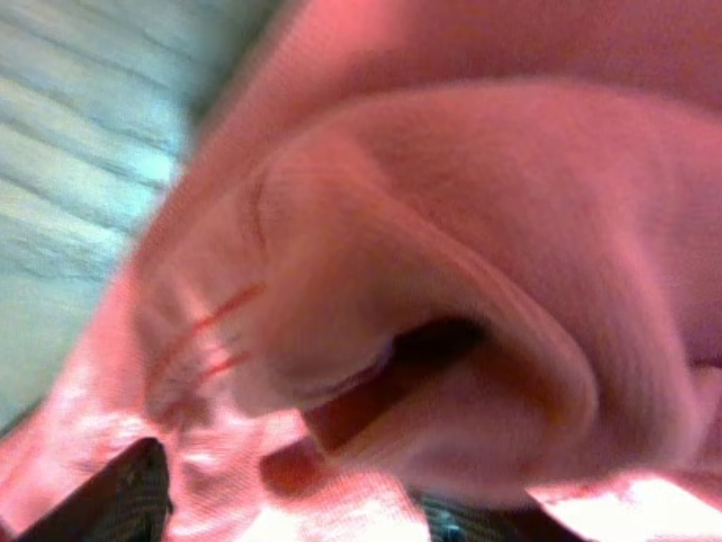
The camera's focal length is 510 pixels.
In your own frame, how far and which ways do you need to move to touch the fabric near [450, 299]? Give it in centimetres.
right 2.2 cm, up 4.0 cm, back 0.9 cm
